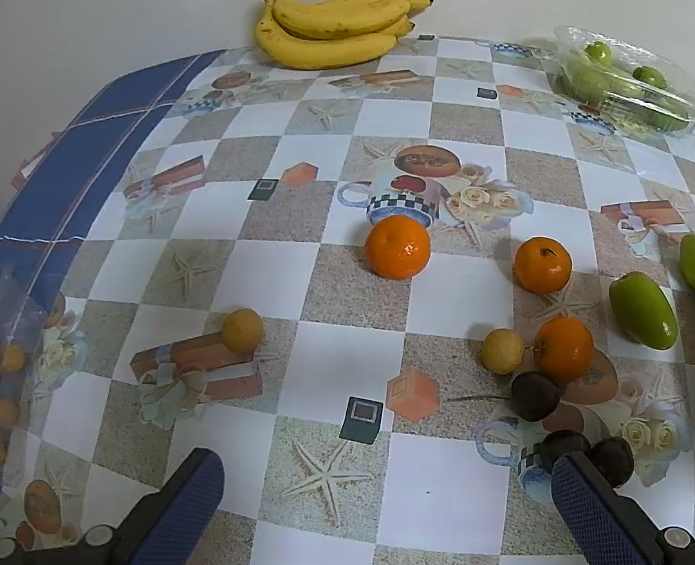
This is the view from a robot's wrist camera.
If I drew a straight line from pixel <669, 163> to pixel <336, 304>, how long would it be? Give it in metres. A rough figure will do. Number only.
0.36
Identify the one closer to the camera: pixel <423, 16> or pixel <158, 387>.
pixel <158, 387>
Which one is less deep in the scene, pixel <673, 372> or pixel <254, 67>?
pixel <673, 372>
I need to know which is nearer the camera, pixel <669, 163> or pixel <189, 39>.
pixel <669, 163>
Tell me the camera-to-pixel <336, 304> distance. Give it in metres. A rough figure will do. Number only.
0.25
